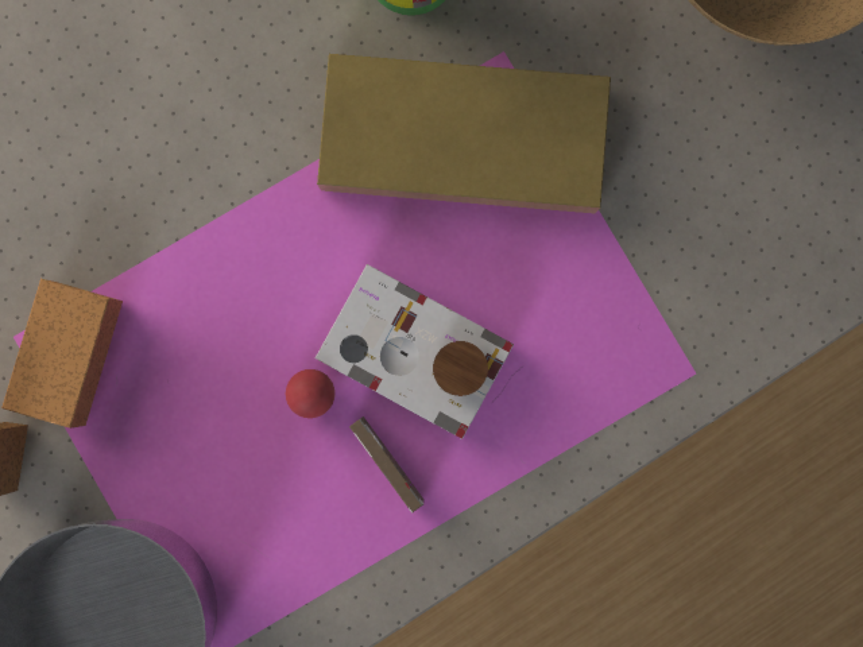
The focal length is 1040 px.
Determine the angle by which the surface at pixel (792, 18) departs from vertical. About 34 deg.
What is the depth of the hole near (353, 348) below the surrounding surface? About 0.7 inches.
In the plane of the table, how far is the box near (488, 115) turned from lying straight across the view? About 5 deg.
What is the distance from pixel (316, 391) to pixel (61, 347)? About 6.8 inches.
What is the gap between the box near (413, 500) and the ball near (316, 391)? About 0.7 inches.
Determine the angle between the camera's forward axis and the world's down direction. About 2 deg.
